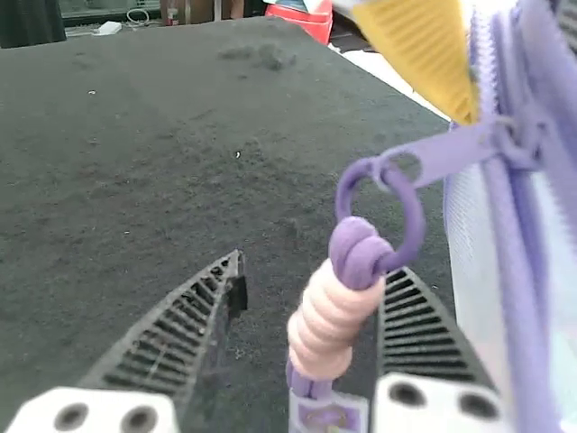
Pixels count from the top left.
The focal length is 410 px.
The actual distance between the point at <101, 74> and the point at <431, 400> is close to 569 mm.
The estimated distance from the point at <300, 62> to the point at <114, 302> is 480 mm.
The vector from the point at <68, 343> to the point at <131, 78> has a length of 385 mm.
In this image, the depth of the point at <114, 302> is roughly 277 mm.
From the viewpoint of this photo, the point at <131, 78> is 534 mm away.
The camera is separated from the point at <68, 343> by 252 mm.
Measured from the camera, the point at <431, 400> is 77 mm away.
Given the point at <101, 74> and the point at <389, 413>, the farther one from the lens is the point at <101, 74>.
